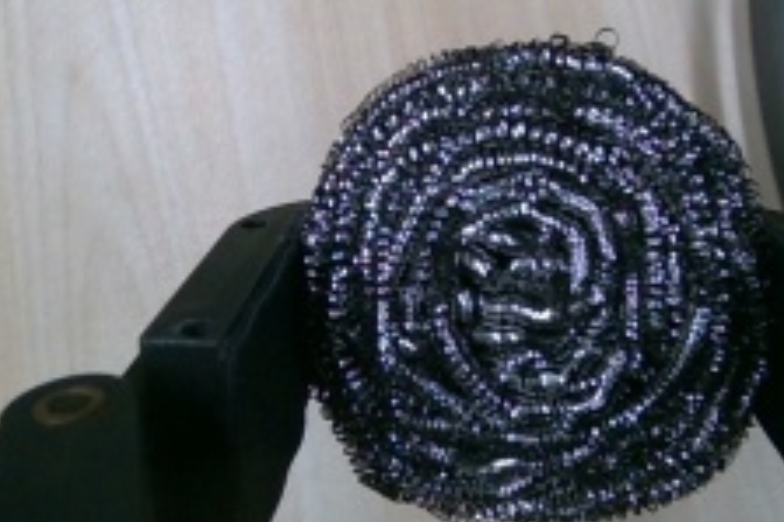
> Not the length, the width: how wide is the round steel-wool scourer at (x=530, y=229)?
About 50 mm, judging by the image.
